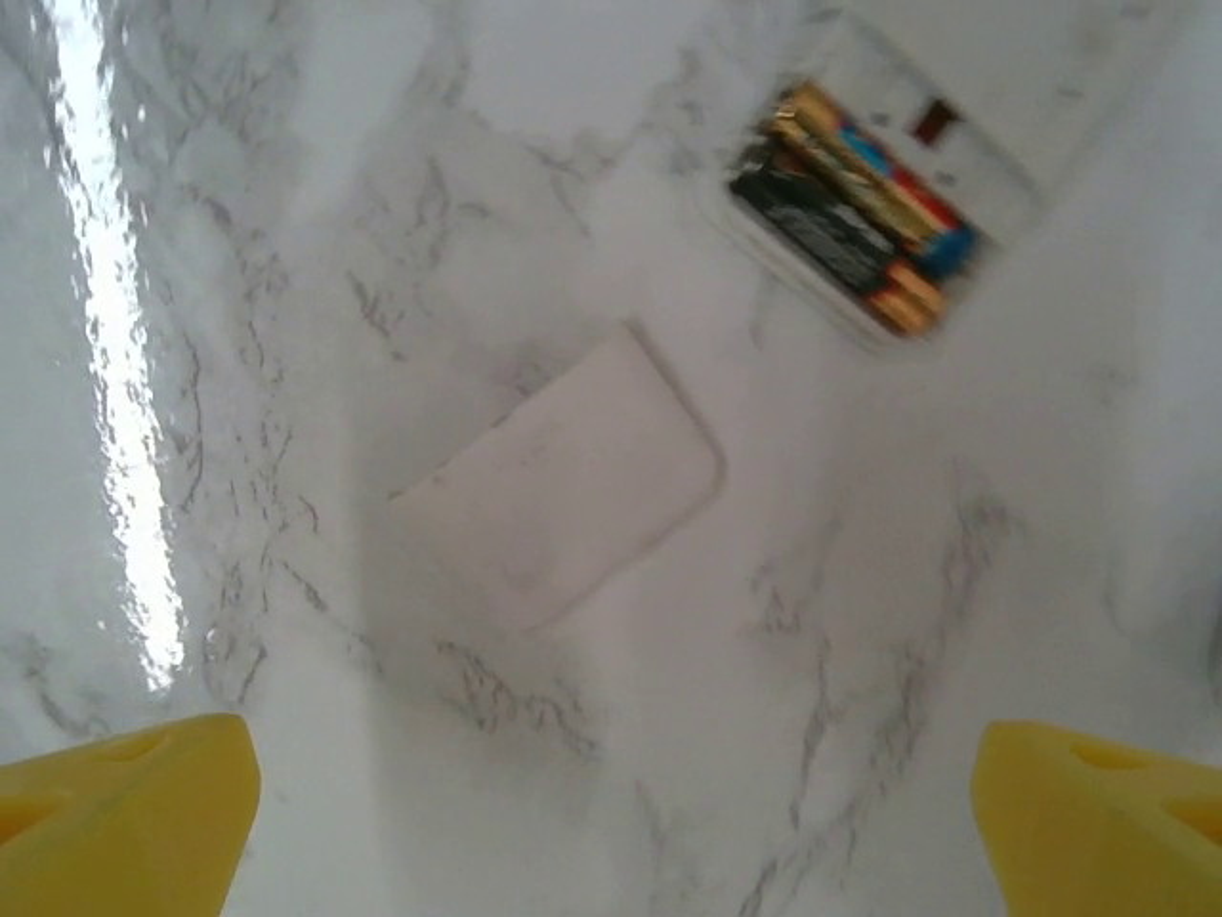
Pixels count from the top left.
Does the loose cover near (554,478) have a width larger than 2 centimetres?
Yes.
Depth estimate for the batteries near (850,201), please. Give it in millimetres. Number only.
129
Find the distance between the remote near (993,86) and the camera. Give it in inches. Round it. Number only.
5
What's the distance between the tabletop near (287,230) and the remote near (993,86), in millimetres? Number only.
125
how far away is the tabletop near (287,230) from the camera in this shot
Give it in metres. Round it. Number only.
0.13
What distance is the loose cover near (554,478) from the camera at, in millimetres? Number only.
143
